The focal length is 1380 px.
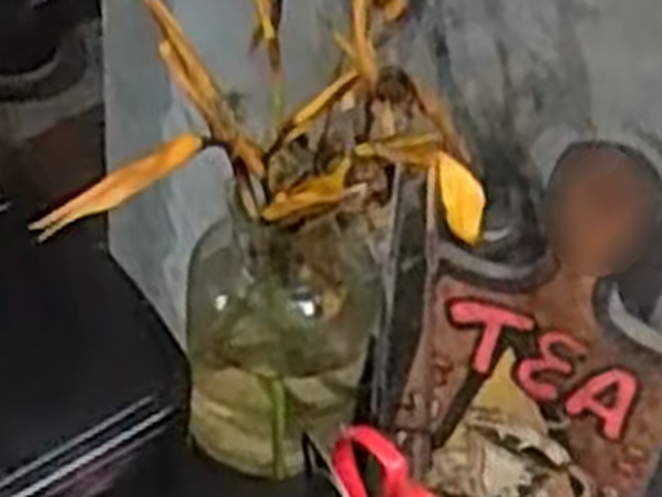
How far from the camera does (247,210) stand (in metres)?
0.71

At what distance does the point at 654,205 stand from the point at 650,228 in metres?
0.01

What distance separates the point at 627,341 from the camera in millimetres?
677

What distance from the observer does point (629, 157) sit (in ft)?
2.13

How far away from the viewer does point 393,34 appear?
0.76m

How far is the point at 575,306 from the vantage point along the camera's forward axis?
2.229ft

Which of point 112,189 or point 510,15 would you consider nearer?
point 112,189

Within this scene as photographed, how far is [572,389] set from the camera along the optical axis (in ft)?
2.29

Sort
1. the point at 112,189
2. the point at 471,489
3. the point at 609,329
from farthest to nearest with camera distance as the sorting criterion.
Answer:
1. the point at 471,489
2. the point at 609,329
3. the point at 112,189

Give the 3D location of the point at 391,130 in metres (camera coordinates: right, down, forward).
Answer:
(0.028, -0.055, 0.641)

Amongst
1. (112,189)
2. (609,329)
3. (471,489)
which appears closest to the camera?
(112,189)

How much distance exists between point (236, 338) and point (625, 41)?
11.12 inches

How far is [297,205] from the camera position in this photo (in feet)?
2.24

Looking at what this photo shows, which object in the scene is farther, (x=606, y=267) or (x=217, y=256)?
(x=217, y=256)

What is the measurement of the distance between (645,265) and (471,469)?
0.15m

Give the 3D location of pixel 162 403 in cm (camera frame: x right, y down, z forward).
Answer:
(-6.5, 6.0, 53.8)

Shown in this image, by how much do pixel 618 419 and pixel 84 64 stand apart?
6.825ft

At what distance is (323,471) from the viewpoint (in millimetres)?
561

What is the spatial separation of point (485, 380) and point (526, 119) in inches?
5.29

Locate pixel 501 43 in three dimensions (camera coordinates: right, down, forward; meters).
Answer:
(0.085, -0.102, 0.694)

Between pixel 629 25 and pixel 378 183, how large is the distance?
15.0 cm

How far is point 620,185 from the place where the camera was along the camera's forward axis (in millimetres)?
656
